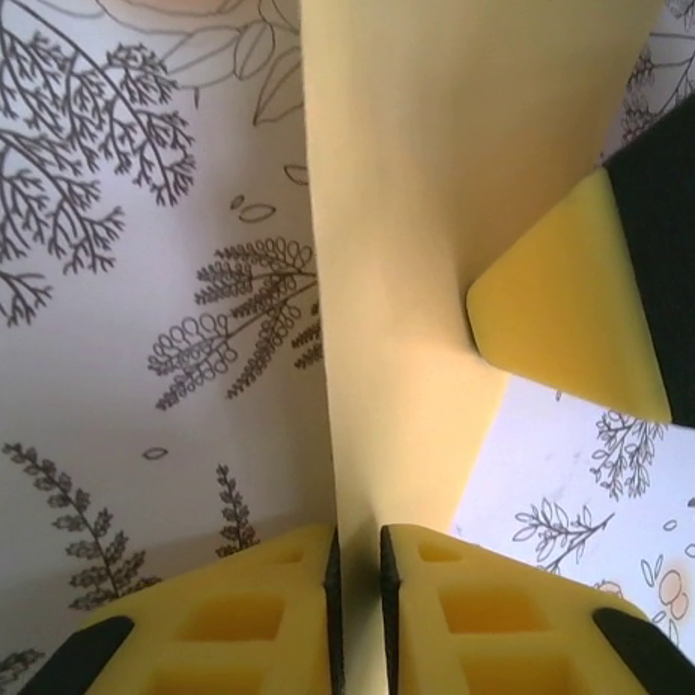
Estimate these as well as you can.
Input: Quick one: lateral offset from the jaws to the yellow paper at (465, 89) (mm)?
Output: Maybe 20 millimetres to the right.
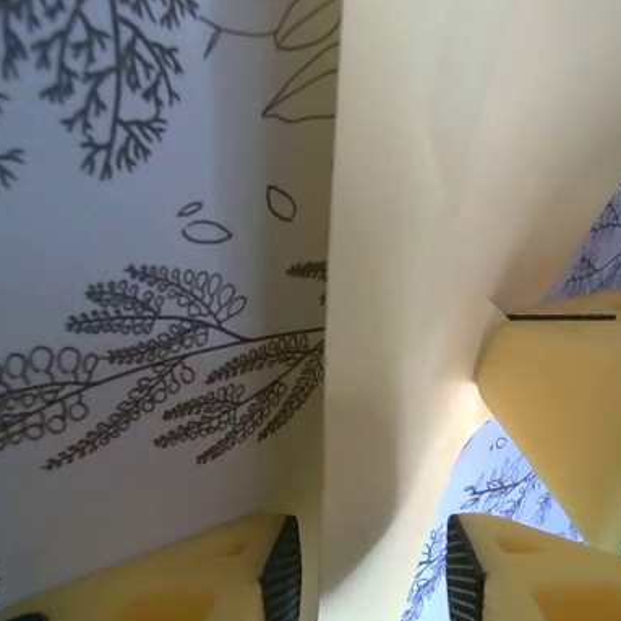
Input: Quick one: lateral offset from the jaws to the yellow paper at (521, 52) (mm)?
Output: Maybe 23 millimetres to the right.
